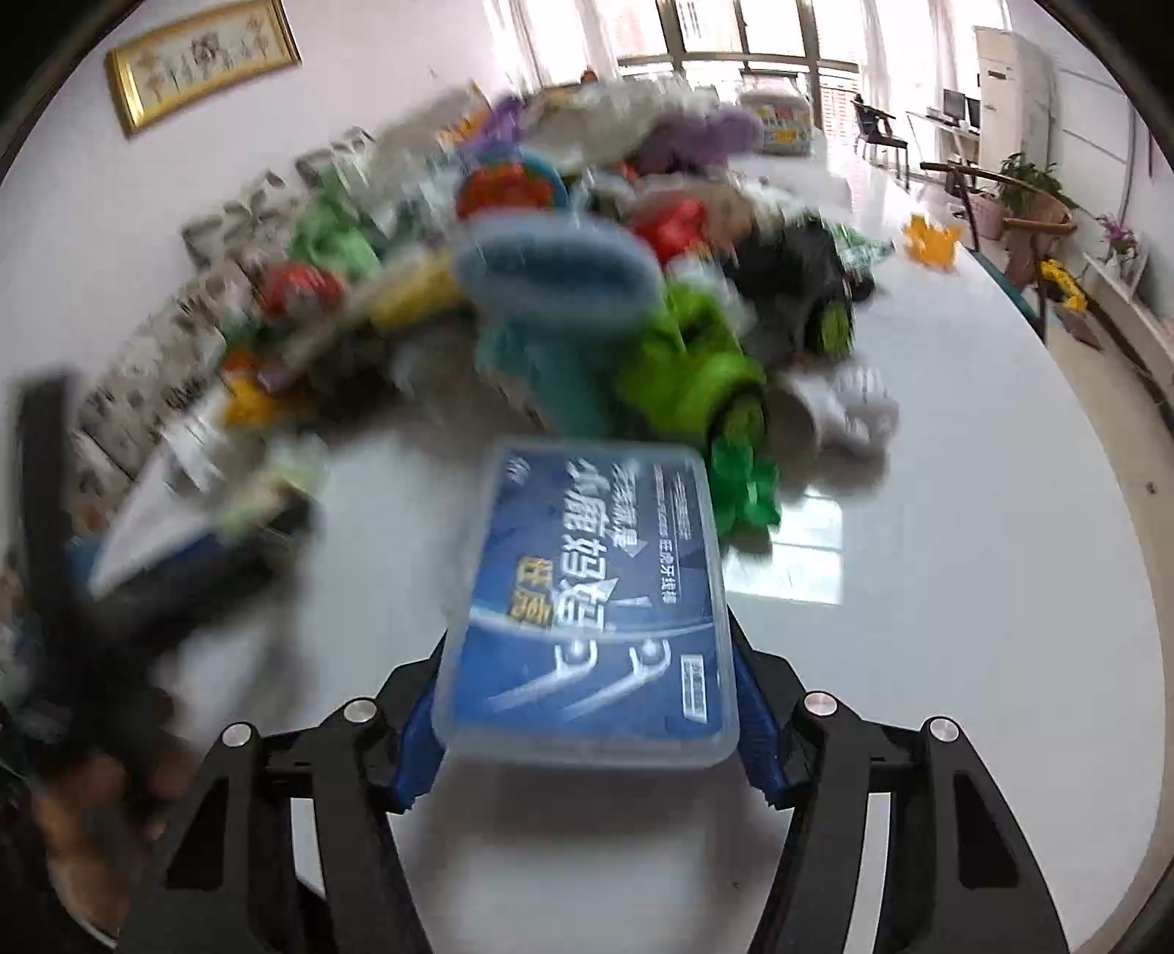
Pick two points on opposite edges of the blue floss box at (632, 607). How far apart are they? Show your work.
Actual size ≈ 5.3 cm
Edge pixels: (467, 598), (726, 613)
Size in pixels = √((726 - 467)² + (613 - 598)²) = 259 px
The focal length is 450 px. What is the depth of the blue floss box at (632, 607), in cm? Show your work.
Distance = focal length · actual size / size in pixels = 450 · 5.3 / 259 = 9.2 cm
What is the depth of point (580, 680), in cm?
7.9
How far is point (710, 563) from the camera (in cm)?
9.7
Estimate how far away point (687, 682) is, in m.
0.079
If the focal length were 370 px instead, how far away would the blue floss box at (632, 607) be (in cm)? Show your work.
Distance = focal length · actual size / size in pixels = 370 · 5.3 / 259 = 7.6 cm
